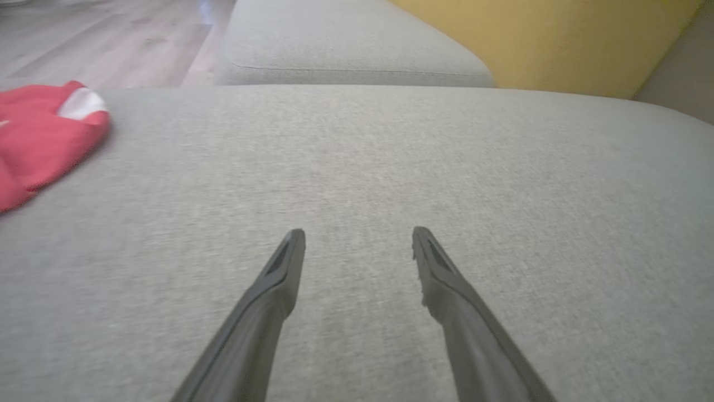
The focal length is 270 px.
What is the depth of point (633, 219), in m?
0.18
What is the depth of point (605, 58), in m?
0.49
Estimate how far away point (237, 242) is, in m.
0.14
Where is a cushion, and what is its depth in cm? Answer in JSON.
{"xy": [298, 41], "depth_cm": 47.4}
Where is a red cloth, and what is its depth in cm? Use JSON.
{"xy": [53, 140], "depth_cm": 15.8}
